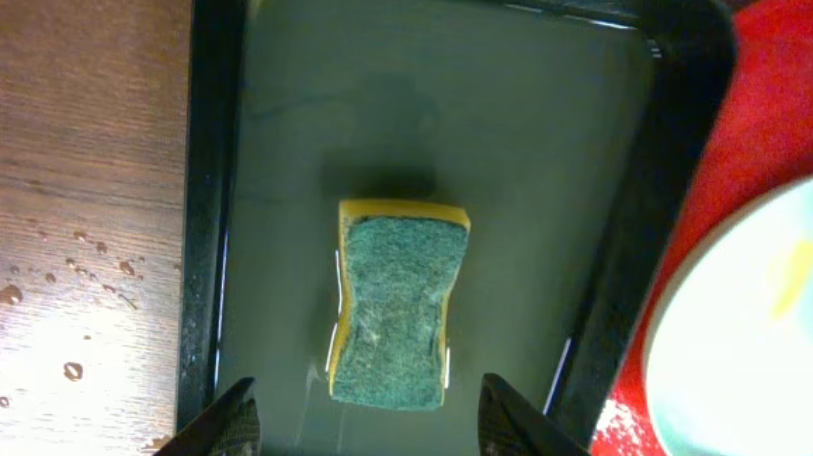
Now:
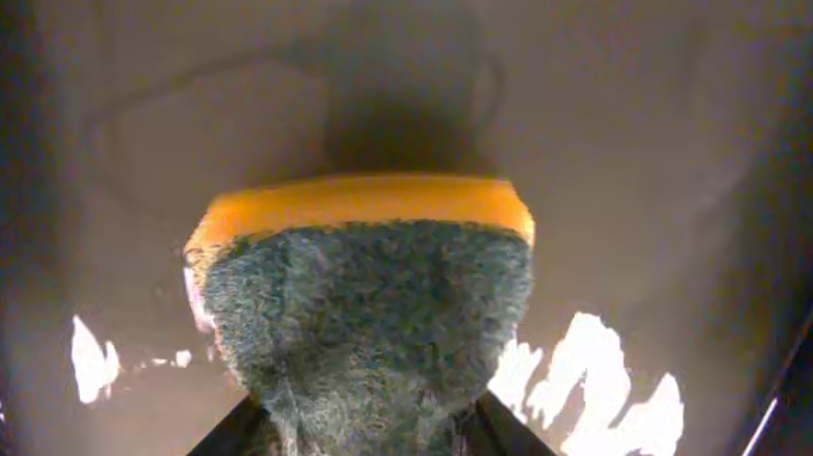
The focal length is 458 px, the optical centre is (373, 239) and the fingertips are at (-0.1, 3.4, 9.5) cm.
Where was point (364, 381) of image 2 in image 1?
[402, 275]
